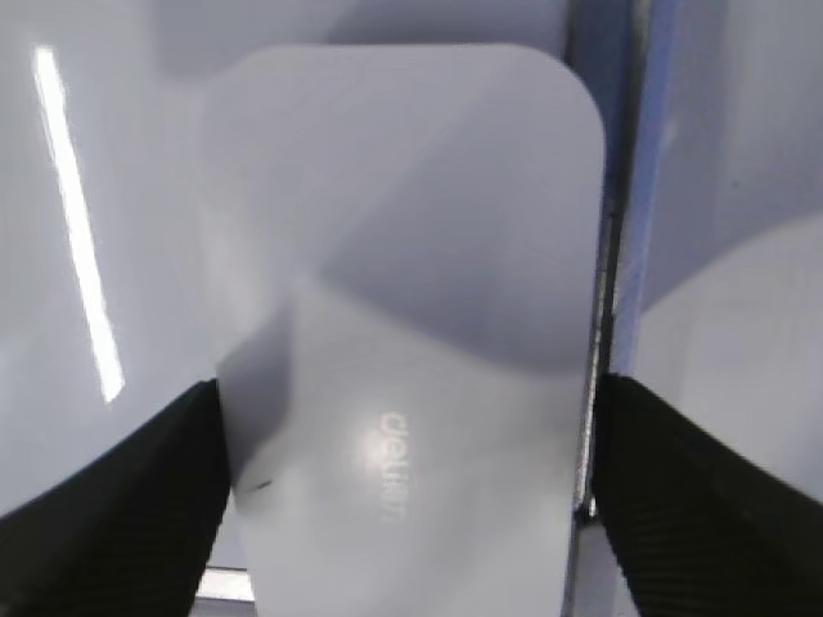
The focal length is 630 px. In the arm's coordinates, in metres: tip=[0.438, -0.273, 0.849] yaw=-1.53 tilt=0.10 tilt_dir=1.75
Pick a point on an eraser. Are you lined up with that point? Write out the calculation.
Eraser: pixel (405, 336)
Going straight down, the gripper lands at: (408, 417)
Gap right in the image ≈ 0.000 m
Gap up in the image ≈ 0.023 m
Image right, in the arm's axes = (cos(yaw), sin(yaw)) = (cos(-1.53), sin(-1.53)) = (0.041, -0.999)
Image up, in the arm's axes = (-sin(yaw), cos(yaw)) = (0.999, 0.041)
Move = gap right × image right + gap up × image up = 0.000 × (0.041, -0.999) + 0.023 × (0.999, 0.041) = (0.023, 0.001) m
Target = tip + move = (0.438, -0.273) + (0.023, 0.001) = (0.461, -0.272) m
Distance to move = √(0.023² + 0.001²) = 0.023 m
Lined up (within 0.02 m)? 0.023 ≥ 0.02, so no
